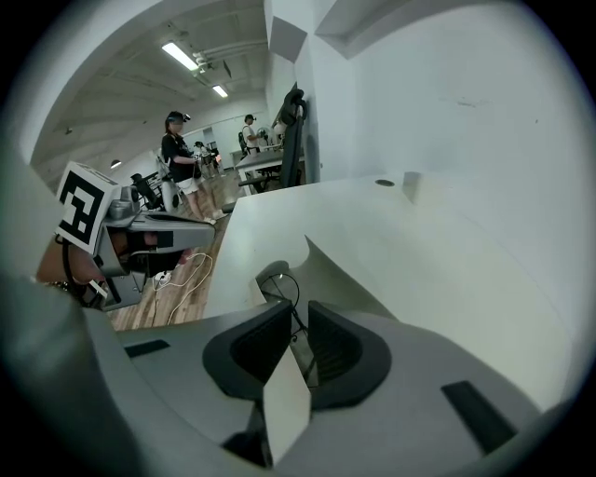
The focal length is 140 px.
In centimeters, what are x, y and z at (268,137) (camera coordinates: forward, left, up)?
(383.7, 99.0, 315.8)

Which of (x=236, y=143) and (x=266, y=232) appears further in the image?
(x=236, y=143)

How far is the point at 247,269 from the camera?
0.212 metres

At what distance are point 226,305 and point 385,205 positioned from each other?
394mm

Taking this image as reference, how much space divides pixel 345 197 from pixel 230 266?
0.337 meters

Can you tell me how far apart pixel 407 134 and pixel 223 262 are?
641mm

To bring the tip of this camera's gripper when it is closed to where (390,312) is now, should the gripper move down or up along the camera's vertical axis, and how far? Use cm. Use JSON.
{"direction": "down", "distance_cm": 3.5}

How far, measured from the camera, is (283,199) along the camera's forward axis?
409 millimetres

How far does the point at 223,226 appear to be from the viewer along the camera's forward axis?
6.622 feet

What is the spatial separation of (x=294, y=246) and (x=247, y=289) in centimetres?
10.4

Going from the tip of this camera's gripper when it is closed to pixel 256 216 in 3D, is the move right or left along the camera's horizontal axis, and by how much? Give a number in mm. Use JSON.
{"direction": "left", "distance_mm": 103}

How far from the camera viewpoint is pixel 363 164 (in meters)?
0.647

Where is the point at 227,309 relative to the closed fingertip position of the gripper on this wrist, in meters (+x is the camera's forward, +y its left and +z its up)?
(0.053, 0.087, -0.041)

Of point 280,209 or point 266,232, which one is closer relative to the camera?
point 266,232

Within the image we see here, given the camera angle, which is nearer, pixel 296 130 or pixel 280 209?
pixel 280 209

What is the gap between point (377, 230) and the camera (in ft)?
0.826

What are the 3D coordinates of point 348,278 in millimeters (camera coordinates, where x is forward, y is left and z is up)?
(180, -66, -55)

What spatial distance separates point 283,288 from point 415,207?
37.9cm

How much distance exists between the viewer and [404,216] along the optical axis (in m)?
0.278

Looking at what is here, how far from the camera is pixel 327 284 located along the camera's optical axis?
0.579 ft

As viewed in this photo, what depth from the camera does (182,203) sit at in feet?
10.369

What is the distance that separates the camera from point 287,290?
17.5 cm

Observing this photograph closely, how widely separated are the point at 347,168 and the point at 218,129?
18.073 feet

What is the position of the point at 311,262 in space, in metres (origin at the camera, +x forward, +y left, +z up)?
(0.209, -0.017, -0.037)

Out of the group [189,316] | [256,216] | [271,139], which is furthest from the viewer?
[271,139]

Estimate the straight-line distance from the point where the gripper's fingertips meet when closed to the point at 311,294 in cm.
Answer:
6.6

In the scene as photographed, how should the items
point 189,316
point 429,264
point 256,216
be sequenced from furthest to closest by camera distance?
point 189,316, point 256,216, point 429,264
